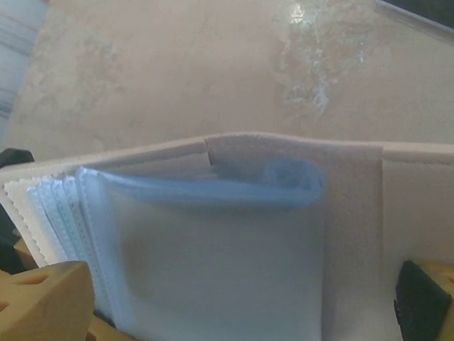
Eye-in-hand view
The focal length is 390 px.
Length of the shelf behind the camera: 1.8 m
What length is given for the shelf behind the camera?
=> 1.8 m
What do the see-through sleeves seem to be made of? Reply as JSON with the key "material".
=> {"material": "plastic"}
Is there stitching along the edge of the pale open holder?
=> Yes, a line of stitching runs along its edge.
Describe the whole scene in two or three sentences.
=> A pale, stitched wallet-like holder lies open, with a stack of translucent bluish sleeves inside it. Behind it is a beige surface with a shiny patch of reflected light. Yellowish-orange and black gripper parts show at the lower left and lower right edges.
How far is the blue inner sleeves at (216,270) laterally from where the fingertips are (millimeters)? Roughly is fine. Just the number. Use signs: + is right.
=> -8
